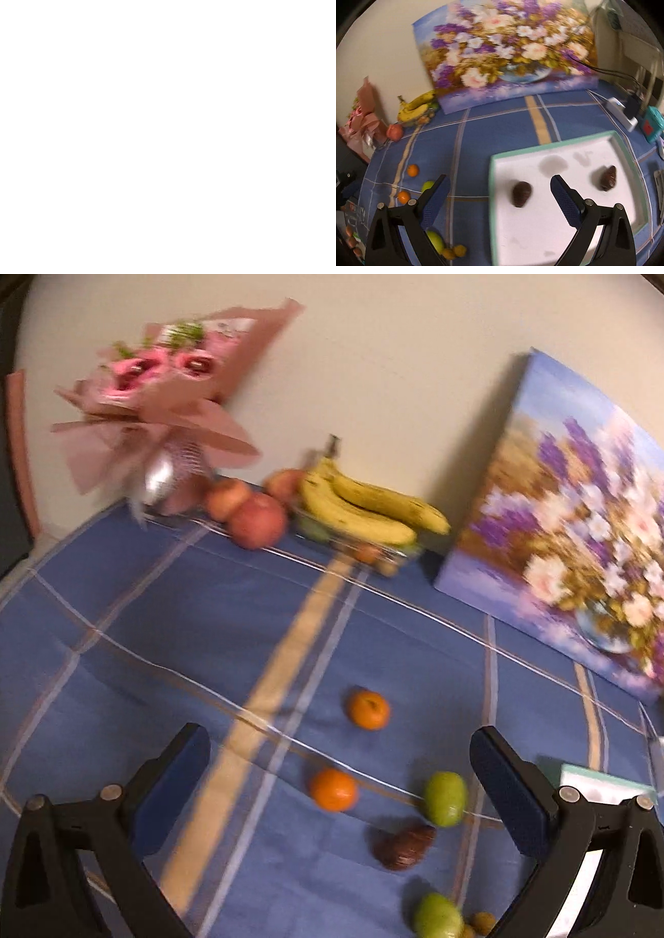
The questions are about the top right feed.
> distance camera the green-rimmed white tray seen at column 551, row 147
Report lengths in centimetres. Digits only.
22.9
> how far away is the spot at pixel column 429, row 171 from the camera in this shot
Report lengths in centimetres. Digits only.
28.3
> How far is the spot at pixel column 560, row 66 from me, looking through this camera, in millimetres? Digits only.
313
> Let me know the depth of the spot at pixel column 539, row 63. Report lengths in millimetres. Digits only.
315
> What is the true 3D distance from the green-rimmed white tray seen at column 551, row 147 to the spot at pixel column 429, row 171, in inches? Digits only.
11.6
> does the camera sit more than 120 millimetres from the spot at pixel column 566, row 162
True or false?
true
